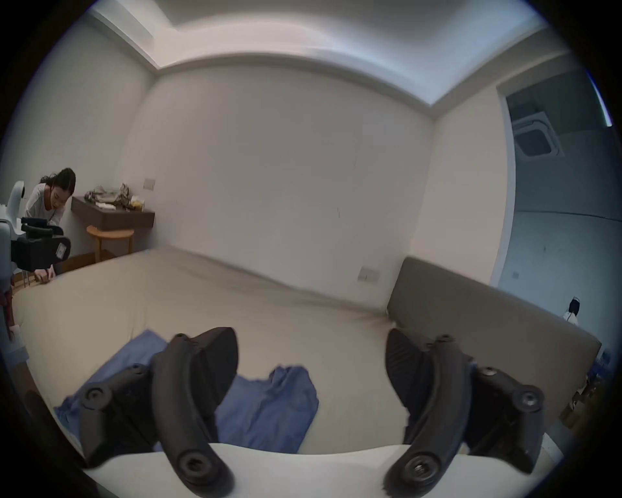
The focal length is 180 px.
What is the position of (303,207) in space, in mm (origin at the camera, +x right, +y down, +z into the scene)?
(-56, -311, 1359)

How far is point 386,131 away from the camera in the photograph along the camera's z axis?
128.0 cm

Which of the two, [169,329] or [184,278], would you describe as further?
[184,278]

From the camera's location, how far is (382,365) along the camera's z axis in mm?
732

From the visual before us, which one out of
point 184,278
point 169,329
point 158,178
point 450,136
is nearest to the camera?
point 169,329

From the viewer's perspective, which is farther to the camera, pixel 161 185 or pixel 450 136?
pixel 161 185

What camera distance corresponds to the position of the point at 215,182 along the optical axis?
130.1 centimetres

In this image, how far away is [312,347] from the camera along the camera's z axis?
2.537 ft

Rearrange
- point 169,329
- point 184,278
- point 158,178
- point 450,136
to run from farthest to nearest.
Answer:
point 158,178 → point 450,136 → point 184,278 → point 169,329

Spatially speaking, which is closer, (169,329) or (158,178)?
(169,329)

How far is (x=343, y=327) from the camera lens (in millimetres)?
1032

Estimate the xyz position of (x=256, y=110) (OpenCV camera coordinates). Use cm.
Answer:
(-46.1, -117.1, 121.6)

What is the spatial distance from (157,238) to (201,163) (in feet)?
2.67

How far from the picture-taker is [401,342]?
0.276 ft

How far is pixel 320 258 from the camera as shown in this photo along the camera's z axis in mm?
1416

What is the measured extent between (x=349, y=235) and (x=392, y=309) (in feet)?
2.27

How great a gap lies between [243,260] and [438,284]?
1.39 meters

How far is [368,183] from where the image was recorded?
1.34 metres

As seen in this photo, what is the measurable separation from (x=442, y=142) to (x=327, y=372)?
1.86 m

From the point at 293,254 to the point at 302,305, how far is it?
1.347 ft

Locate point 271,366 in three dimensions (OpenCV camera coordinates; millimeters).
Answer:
(-144, 432, 580)

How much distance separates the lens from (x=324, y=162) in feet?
4.30

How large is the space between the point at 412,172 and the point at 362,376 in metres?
1.54
